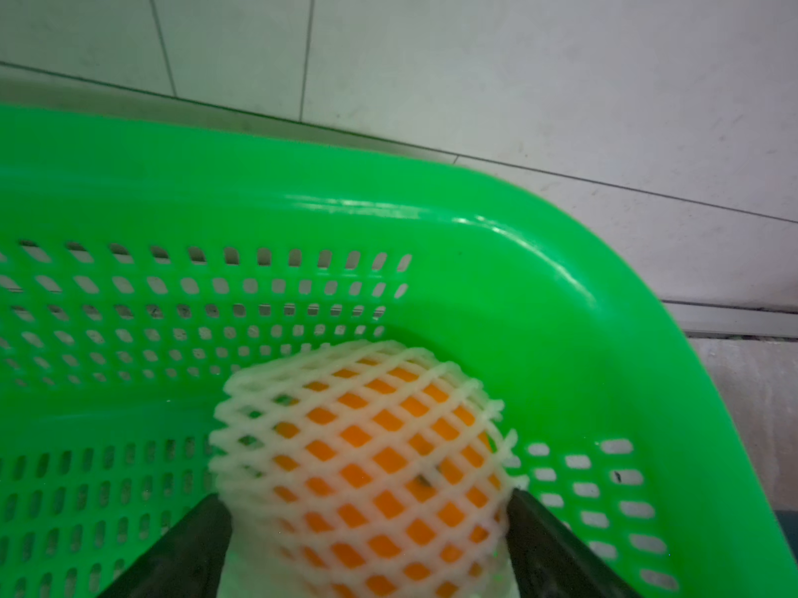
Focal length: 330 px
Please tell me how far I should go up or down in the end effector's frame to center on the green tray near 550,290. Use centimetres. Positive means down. -5.2
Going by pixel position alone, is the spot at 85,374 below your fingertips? no
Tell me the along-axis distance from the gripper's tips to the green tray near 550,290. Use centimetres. 2.0
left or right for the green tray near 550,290 right
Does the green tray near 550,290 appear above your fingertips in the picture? yes
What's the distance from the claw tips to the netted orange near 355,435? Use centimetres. 2.4
